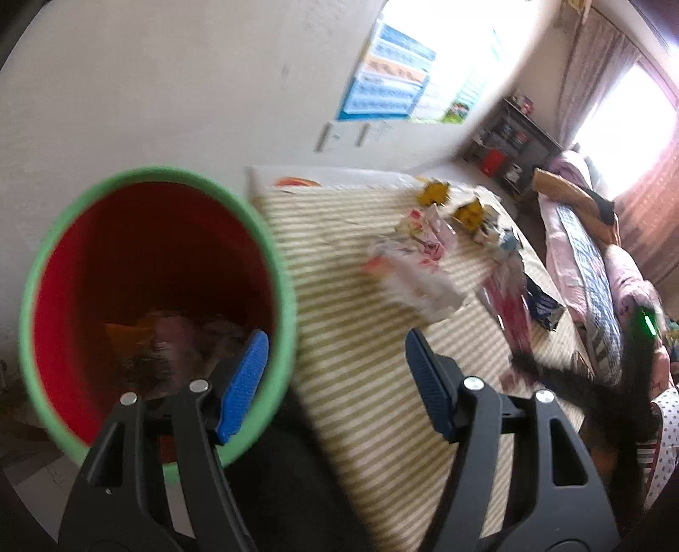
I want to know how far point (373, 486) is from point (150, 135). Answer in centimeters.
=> 48.9
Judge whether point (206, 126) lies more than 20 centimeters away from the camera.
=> Yes
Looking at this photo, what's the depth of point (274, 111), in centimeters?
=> 43.1
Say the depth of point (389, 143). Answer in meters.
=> 0.894
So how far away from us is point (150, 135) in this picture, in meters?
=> 0.278
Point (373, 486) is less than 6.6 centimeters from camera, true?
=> No
